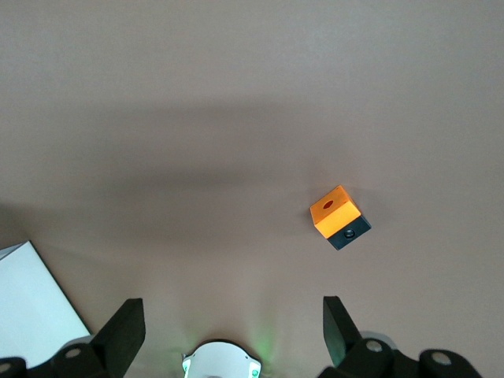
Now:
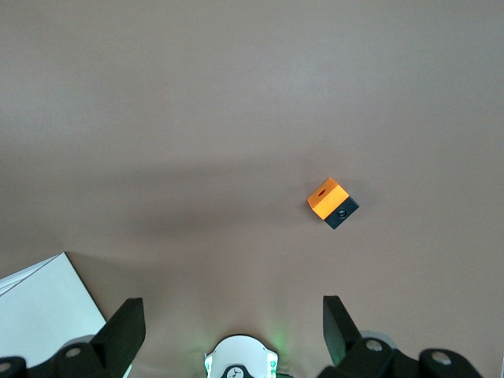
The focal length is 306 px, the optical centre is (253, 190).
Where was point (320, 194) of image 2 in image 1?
[325, 206]
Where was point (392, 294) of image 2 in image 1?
[393, 316]
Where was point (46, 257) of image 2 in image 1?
[8, 245]
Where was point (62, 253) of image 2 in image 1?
[27, 242]
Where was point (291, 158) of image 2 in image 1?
[296, 159]
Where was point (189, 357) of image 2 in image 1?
[166, 356]
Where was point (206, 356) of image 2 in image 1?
[185, 357]
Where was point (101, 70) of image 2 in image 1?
[65, 29]
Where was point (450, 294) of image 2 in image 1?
[457, 321]
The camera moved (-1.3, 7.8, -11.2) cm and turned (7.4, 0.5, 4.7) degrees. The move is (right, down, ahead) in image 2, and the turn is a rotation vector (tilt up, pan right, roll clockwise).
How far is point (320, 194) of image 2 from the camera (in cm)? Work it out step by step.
In image 1: (325, 206)
Lens distortion: small
Corrected for the turn = (325, 206) rotated by (-7.4, -0.5, -4.7) degrees = (326, 240)
Disparity in y = 240 − 194 = 46 px
Pixels from centre = 240 − 190 = 50 px
Depth = (focal length × move down − pixels from centre × move ahead) / disparity = (306 × 7.8 − 50 × (-11.2)) / 46 = (2386.8 − (-560)) / 46 = 2946.8 / 46 = 64.1 cm
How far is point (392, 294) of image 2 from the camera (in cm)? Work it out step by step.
In image 1: (393, 316)
Lens distortion: small
Corrected for the turn = (393, 316) rotated by (-7.4, -0.5, -4.7) degrees = (410, 351)
Disparity in y = 351 − 294 = 57 px
Pixels from centre = 351 − 190 = 161 px
Depth = (focal length × move down − pixels from centre × move ahead) / disparity = (306 × 7.8 − 161 × (-11.2)) / 57 = (2386.8 − (-1803.2)) / 57 = 4190 / 57 = 73.5 cm
